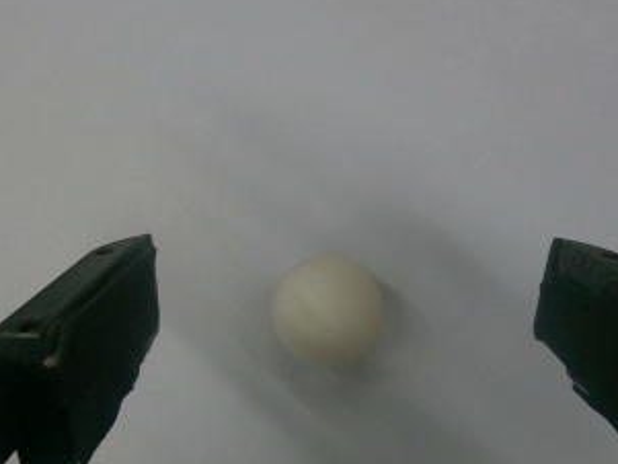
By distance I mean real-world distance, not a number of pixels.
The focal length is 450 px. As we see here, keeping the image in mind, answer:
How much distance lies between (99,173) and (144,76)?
0.059 m

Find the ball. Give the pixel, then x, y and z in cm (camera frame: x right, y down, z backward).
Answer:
(327, 306), at (0.6, 2.5, -14.9)

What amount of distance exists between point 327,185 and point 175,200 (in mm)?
70

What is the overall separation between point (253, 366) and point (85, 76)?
173 mm

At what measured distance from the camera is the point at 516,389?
6.81 inches

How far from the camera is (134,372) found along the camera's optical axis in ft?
0.263

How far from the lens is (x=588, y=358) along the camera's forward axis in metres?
0.076

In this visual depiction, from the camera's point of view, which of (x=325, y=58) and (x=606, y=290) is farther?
(x=325, y=58)

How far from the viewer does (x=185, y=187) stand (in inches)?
8.08

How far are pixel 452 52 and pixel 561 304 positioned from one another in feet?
0.632

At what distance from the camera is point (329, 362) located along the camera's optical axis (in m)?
0.154

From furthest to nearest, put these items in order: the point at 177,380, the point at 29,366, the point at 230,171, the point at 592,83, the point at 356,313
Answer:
the point at 592,83 > the point at 230,171 > the point at 177,380 > the point at 356,313 > the point at 29,366

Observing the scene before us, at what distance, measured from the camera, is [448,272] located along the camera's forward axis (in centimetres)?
19.1

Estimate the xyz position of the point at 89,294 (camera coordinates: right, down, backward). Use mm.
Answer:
(-34, 10, -69)

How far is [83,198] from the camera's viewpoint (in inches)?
7.99

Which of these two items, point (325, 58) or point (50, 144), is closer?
point (50, 144)

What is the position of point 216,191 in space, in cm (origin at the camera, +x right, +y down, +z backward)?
(-4.3, -1.8, -20.4)

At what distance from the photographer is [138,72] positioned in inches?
9.08
